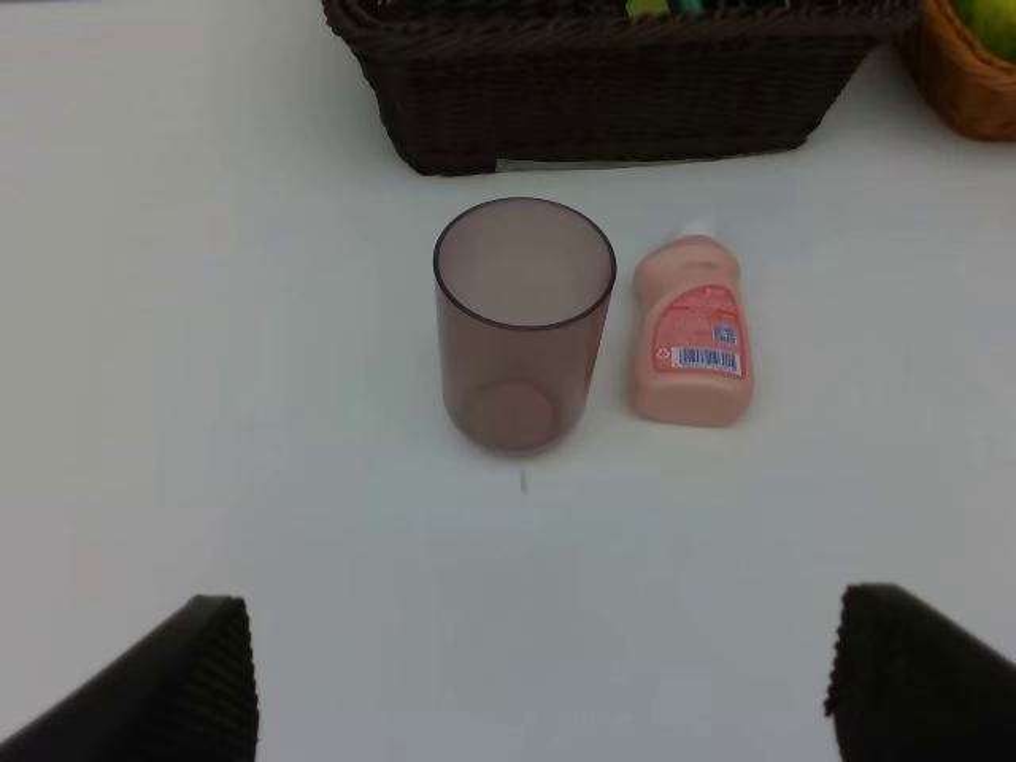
Suppose the mauve cup at pixel (524,269) and the pink bottle at pixel (692,372) swapped positions. From the camera's view, which side of the pink bottle at pixel (692,372) would the mauve cup at pixel (524,269) sit on, left or right? right
If the right half of the photo were blacked out, could you still see the pink bottle at pixel (692,372)? no
